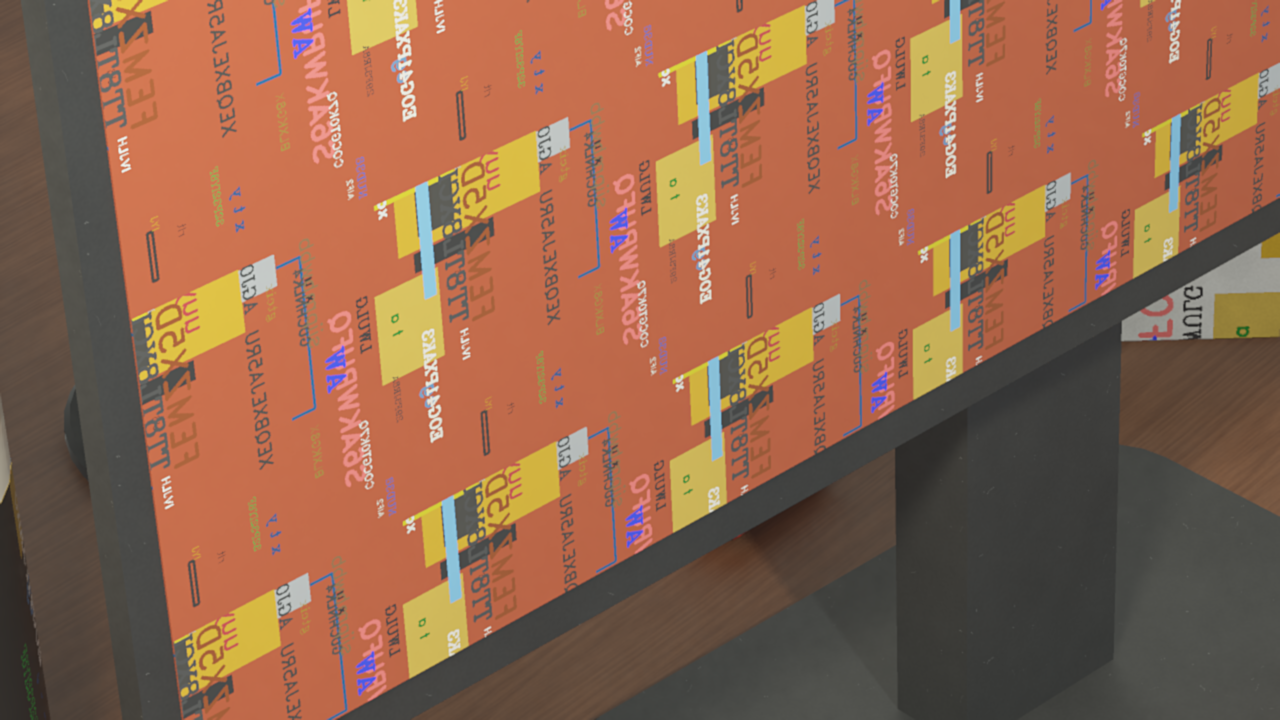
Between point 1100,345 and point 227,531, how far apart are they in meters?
0.281

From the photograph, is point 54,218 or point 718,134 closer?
point 54,218

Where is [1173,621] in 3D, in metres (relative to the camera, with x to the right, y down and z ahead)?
(0.142, 0.069, 1.065)

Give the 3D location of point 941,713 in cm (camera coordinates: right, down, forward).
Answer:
(7.7, 9.0, 102.4)

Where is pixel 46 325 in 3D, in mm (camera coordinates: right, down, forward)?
(-183, -11, 1236)

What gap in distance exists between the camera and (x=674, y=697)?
3.433 feet

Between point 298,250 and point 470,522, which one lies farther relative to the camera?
point 470,522

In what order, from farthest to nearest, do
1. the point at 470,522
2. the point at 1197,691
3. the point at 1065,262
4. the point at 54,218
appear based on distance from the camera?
the point at 1197,691, the point at 1065,262, the point at 470,522, the point at 54,218

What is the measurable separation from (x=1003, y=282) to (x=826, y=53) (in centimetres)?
9.9

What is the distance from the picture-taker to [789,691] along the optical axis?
1.046 metres

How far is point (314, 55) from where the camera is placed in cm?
76.4

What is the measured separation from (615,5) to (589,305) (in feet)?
0.222

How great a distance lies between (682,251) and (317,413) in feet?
0.324

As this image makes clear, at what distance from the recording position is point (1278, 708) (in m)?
1.031

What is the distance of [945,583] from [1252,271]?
0.229 metres

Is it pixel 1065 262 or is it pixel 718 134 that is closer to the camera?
pixel 718 134

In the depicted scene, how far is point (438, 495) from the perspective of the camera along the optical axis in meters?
0.835

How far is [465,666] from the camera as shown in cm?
86.2

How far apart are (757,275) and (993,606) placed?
0.163 meters

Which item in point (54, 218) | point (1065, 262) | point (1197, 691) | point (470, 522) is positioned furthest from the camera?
point (1197, 691)

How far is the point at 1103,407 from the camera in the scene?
1.005 m

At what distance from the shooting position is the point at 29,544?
44.73 inches

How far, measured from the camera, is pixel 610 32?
2.680 feet
